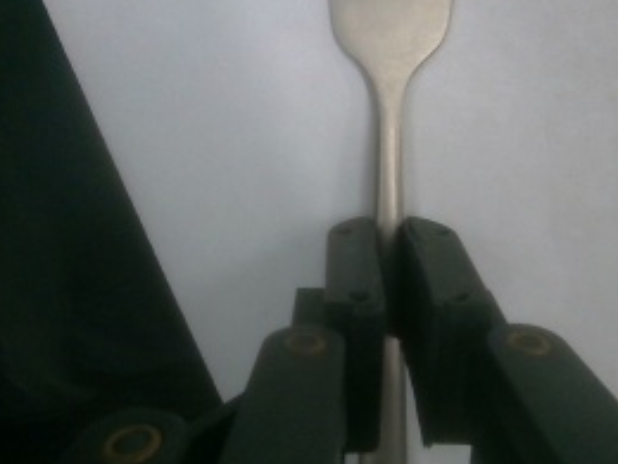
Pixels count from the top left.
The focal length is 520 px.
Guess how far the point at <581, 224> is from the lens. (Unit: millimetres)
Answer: 107
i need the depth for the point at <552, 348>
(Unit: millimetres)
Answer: 64
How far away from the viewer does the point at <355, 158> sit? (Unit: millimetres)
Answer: 106
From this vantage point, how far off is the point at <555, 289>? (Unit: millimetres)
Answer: 110
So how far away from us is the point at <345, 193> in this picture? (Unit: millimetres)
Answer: 106
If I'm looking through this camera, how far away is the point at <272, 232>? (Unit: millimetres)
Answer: 110
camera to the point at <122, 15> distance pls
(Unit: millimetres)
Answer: 102
